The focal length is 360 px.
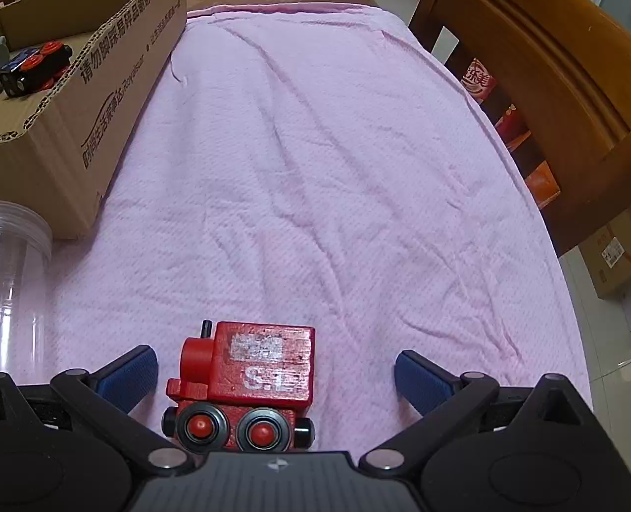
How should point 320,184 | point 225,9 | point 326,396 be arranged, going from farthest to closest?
1. point 225,9
2. point 320,184
3. point 326,396

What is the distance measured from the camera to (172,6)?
8.86 inches

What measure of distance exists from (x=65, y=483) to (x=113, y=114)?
0.19 metres

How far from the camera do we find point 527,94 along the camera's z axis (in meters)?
0.29

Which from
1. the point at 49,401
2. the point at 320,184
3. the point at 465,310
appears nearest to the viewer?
the point at 49,401

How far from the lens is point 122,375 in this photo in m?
0.10

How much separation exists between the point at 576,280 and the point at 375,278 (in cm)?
139.1

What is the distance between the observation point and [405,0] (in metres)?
2.26

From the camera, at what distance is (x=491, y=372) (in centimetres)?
15.2

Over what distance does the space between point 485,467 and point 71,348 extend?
166 millimetres

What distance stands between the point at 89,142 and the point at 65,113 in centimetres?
2.7

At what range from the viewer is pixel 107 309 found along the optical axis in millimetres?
150

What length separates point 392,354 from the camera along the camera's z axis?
15.2cm

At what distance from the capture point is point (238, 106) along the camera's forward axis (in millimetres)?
220

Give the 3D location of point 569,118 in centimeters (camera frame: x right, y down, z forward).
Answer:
(21.9, -11.6, 24.3)

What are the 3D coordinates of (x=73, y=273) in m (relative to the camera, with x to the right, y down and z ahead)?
(-0.120, 0.008, 0.155)

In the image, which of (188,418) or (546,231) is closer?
(188,418)

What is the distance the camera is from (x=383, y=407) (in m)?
0.14

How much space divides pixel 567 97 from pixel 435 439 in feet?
1.05

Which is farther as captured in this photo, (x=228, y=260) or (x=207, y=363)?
(x=228, y=260)

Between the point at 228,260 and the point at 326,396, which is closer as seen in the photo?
the point at 326,396

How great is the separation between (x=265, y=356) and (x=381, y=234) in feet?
0.29

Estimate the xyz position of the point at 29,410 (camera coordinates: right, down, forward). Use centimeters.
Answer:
(-6.0, 3.3, 5.6)
